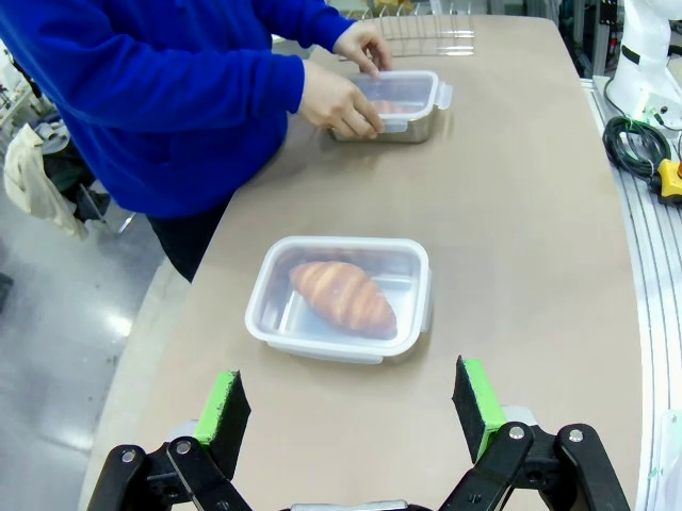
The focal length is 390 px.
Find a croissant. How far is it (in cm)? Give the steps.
Position in the image: (339, 292)
Opposite edges: (326, 319), (368, 277)
Apparent size = sqrt((368 - 326)^2 + (319 - 277)^2) = 59 px
Real size: about 6.6 cm
Distance from the camera = focal length * real size / apparent size = 390 * 6.6 / 59 = 43.6 cm
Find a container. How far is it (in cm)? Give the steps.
Position in the image: (280, 318)
Opposite edges: (251, 296), (429, 303)
Apparent size = sqrt((429 - 251)^2 + (303 - 296)^2) = 178 px
Real size: about 19.3 cm
Distance from the camera = focal length * real size / apparent size = 390 * 19.3 / 178 = 42.3 cm
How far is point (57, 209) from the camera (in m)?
1.698
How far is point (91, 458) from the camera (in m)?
1.338
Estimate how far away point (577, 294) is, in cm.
39.0
